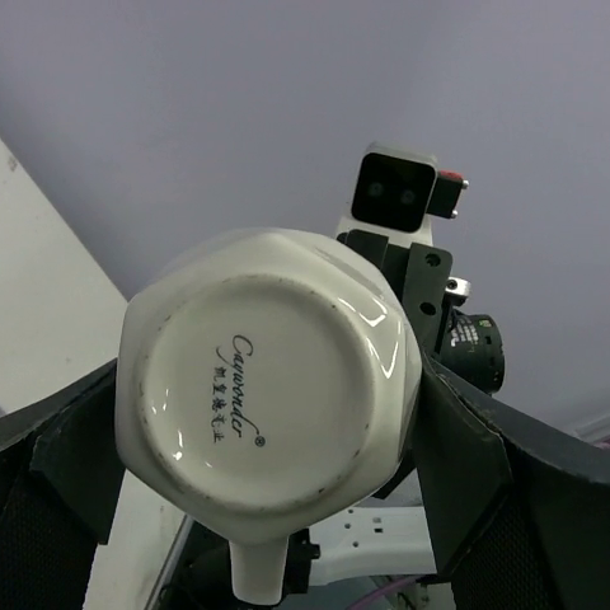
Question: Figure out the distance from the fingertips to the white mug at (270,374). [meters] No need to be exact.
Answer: 0.05 m

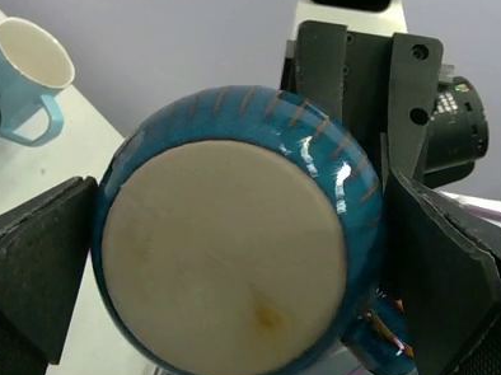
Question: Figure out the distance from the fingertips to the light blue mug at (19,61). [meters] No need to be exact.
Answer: 0.41 m

